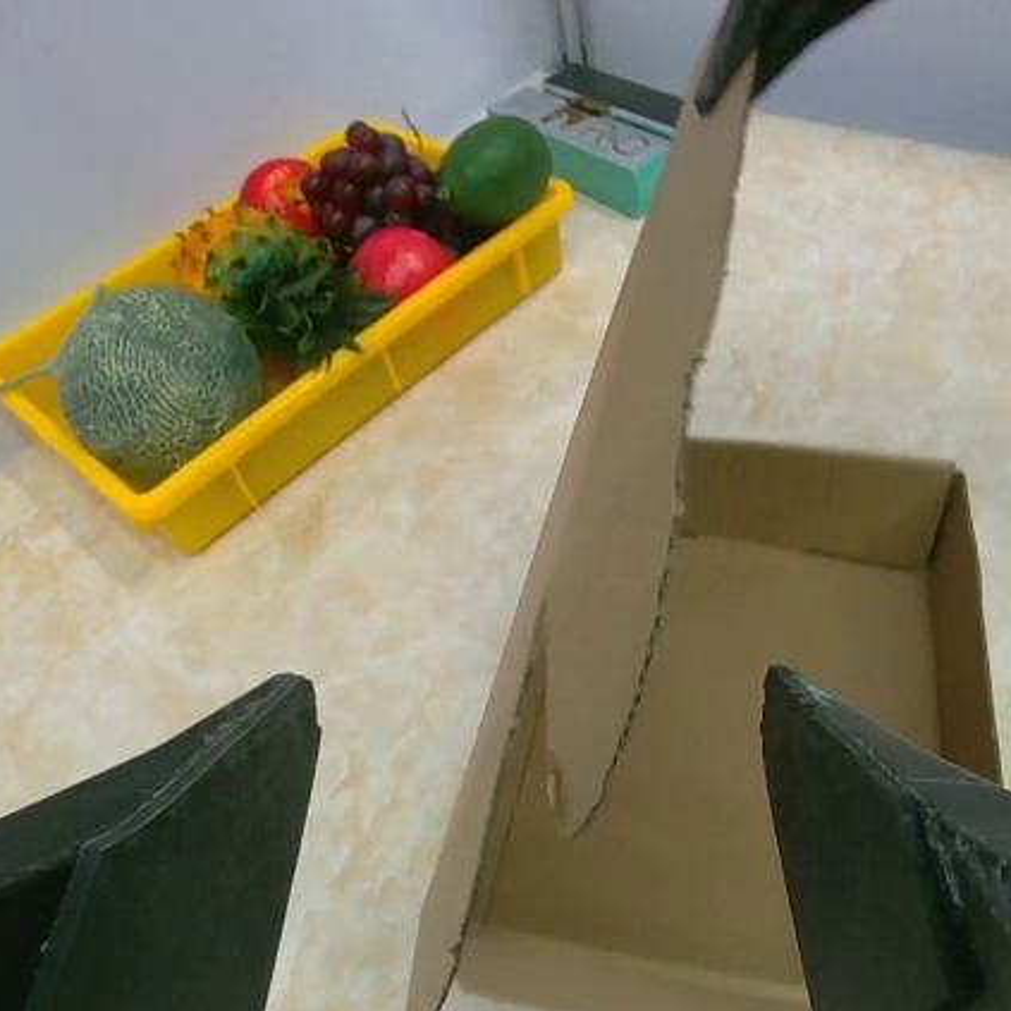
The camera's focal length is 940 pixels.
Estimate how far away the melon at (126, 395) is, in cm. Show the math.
Actual size ≈ 9.5 cm
Opposite edges: (70, 334), (187, 461)
Size in pixels = √((187 - 70)² + (461 - 334)²) = 173 px
Depth = focal length × actual size / size in pixels = 940 × 9.5 / 173 = 51.6 cm
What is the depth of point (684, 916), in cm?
38.6
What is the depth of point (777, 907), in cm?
38.3
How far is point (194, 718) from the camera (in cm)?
49.7
